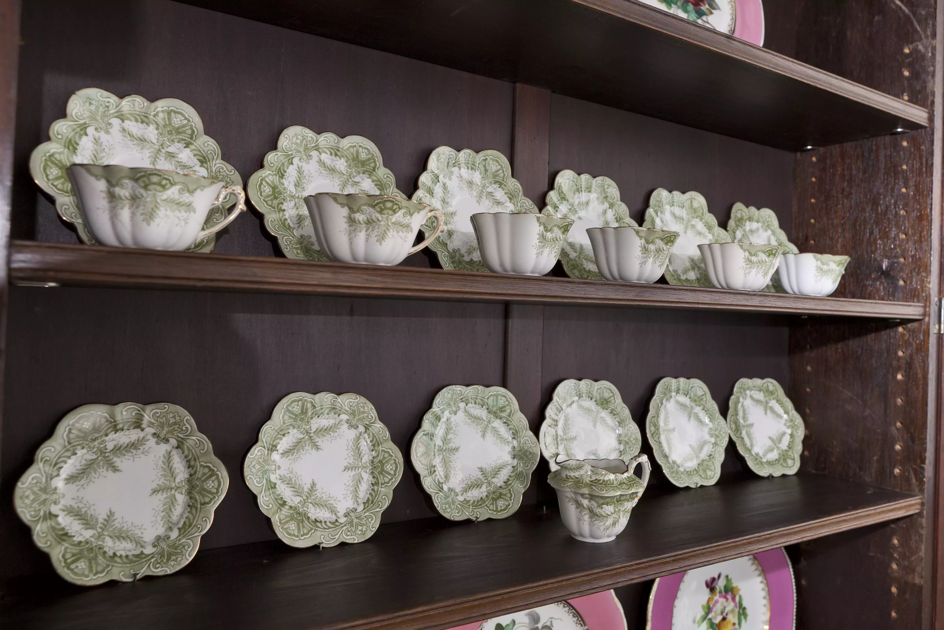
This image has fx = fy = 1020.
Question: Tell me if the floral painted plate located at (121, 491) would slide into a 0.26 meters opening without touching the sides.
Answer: Yes.

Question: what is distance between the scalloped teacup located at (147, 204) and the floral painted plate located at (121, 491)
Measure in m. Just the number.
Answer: 0.251

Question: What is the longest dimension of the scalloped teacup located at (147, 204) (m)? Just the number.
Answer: 0.115

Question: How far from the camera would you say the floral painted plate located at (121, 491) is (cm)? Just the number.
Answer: 82.7

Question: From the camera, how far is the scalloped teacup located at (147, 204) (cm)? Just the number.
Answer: 72.0

